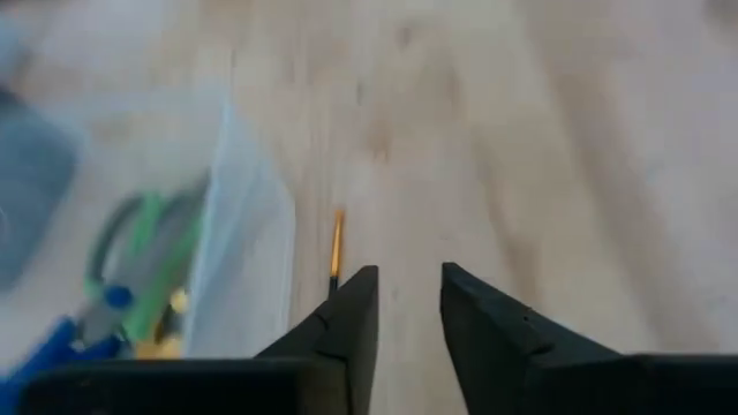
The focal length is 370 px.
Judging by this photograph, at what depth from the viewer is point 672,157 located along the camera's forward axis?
17.2 centimetres

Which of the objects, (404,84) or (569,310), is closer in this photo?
(569,310)

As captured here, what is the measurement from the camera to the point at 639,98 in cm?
18.7

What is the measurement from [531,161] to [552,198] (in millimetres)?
22

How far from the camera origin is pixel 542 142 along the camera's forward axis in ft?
0.624

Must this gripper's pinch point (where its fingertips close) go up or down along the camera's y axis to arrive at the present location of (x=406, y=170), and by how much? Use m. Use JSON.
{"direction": "up", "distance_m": 0.042}

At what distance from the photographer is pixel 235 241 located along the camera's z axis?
0.692ft

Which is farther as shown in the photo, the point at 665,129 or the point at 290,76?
the point at 290,76

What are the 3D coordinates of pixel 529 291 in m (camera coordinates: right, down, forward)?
(0.070, 0.035, 0.165)

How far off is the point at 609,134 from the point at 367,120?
127mm

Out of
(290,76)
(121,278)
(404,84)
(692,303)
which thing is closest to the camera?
(692,303)

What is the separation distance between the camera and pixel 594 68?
7.84 inches

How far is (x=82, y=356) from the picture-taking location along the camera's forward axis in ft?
0.518

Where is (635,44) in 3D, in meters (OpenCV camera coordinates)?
(0.142, -0.090, 0.199)

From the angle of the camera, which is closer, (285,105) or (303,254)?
(303,254)

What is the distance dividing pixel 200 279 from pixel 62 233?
11.8cm

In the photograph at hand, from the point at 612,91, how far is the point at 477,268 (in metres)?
0.118

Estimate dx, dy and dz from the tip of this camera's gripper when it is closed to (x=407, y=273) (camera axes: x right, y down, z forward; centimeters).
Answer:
(0.7, 1.1, 7.2)

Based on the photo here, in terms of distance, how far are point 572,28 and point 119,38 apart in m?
0.349

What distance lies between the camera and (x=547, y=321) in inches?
2.73

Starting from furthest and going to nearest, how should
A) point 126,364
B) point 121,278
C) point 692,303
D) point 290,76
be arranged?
point 290,76 → point 121,278 → point 692,303 → point 126,364

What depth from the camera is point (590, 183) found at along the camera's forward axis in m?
0.177

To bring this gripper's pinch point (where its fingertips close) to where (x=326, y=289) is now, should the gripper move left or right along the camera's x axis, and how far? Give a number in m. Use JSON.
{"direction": "left", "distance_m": 0.033}

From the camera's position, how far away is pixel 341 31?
0.255m

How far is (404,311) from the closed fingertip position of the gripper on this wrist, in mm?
71

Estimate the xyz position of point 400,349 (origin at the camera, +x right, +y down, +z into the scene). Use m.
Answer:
(0.013, 0.063, 0.169)

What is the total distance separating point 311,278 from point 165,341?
0.080 metres
